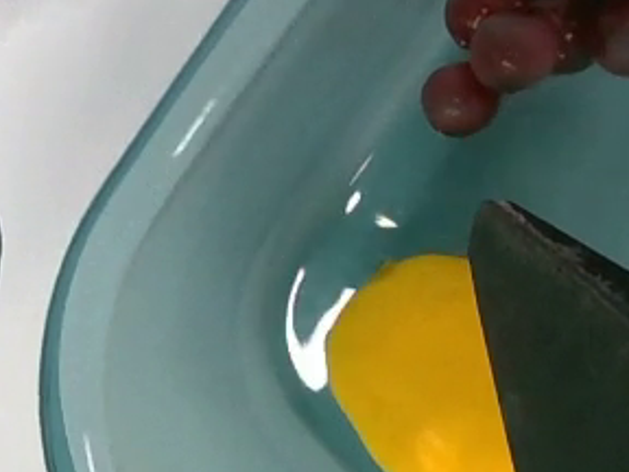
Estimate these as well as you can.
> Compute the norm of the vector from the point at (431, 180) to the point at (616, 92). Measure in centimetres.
5.8 cm
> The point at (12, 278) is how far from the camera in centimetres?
27.7 cm
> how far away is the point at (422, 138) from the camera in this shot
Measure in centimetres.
26.1 cm
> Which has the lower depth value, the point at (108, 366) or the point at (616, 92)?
The point at (108, 366)
